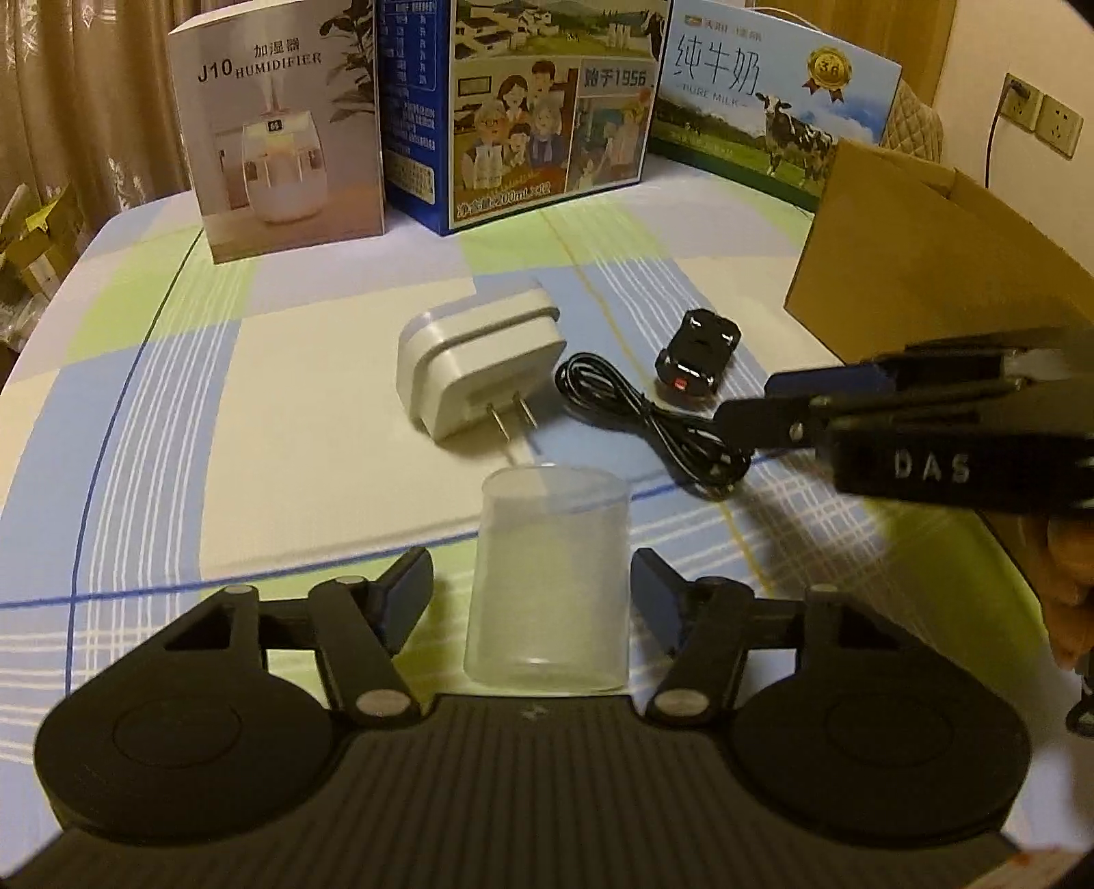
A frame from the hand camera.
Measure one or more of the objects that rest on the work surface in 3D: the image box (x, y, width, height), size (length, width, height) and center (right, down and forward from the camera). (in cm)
- white power adapter: [396, 288, 170, 152], [6.1, 2.3, 6.0], [-2.5, -2.4, 19.8] cm

